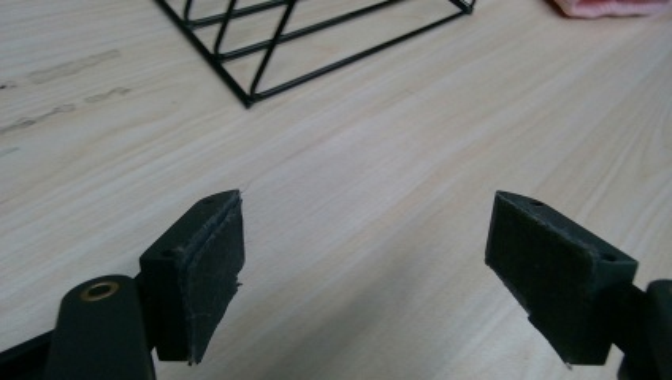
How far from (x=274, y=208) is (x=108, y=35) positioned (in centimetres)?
13.1

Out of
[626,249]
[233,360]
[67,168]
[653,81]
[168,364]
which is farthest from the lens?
[653,81]

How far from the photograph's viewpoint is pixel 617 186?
0.630 feet

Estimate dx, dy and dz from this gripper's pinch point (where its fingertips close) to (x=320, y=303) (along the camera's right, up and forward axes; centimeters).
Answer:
(-1.5, -3.6, 1.8)

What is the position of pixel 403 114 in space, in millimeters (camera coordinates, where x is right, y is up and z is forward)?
(37, 42, 189)

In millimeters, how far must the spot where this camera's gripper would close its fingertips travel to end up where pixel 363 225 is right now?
38

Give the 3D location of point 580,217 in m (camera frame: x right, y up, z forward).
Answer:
(0.126, -0.014, 0.176)

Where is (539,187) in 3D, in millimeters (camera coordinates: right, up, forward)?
(108, 1, 181)

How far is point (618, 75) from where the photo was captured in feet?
0.825

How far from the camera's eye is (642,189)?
7.64 inches

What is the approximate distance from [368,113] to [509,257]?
116 millimetres

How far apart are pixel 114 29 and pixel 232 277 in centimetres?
16.7

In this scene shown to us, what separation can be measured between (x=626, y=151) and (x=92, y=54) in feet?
0.999

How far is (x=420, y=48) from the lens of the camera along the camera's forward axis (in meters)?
0.223

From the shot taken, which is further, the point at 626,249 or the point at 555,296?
the point at 626,249

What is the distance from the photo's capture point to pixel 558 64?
0.244 metres

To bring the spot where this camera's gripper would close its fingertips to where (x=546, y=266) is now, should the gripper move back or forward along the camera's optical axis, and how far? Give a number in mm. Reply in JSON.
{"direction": "back", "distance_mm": 38}

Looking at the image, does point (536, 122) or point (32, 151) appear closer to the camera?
point (32, 151)

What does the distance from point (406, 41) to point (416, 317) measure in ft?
0.565

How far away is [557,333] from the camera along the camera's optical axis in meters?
0.073

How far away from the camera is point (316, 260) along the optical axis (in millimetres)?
139

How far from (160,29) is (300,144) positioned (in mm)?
105

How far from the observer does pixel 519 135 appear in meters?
0.198

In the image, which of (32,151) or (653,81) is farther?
(653,81)

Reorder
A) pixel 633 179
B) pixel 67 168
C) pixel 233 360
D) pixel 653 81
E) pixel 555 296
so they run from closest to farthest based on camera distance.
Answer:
1. pixel 555 296
2. pixel 233 360
3. pixel 67 168
4. pixel 633 179
5. pixel 653 81

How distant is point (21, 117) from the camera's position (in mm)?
145

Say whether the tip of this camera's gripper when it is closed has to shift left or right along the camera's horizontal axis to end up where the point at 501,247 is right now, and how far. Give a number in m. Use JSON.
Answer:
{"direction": "right", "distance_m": 0.035}
